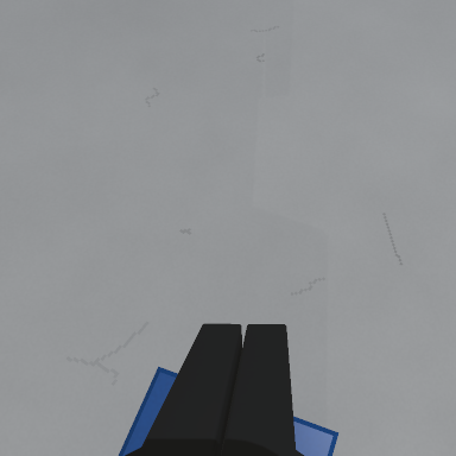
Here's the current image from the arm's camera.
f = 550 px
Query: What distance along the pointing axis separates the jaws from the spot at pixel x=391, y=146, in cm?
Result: 8
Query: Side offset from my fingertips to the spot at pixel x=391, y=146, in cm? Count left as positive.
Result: -4
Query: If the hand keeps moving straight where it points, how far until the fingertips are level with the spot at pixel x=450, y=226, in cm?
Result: 6
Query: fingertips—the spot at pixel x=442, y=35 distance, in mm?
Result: 141
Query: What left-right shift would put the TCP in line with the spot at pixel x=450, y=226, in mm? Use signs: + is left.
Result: -52
